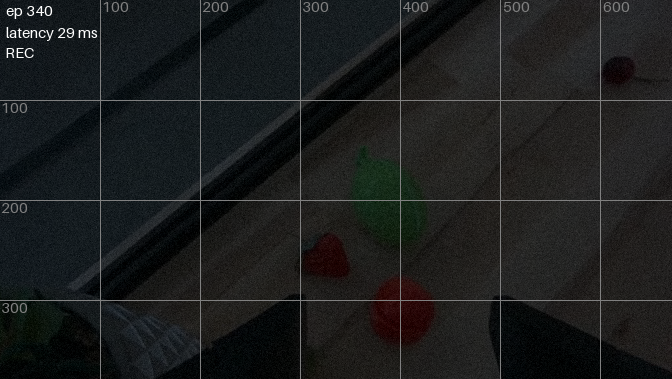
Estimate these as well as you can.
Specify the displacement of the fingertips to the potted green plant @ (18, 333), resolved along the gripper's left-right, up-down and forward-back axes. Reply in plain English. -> I'd say 14.7 cm left, 3.7 cm down and 4.7 cm forward.
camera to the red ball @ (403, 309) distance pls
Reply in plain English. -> About 27.4 cm from the camera.
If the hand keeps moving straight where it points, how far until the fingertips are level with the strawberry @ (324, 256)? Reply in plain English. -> Something like 18.3 cm.
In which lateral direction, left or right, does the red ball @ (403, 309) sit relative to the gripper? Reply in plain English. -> Right, that's it.
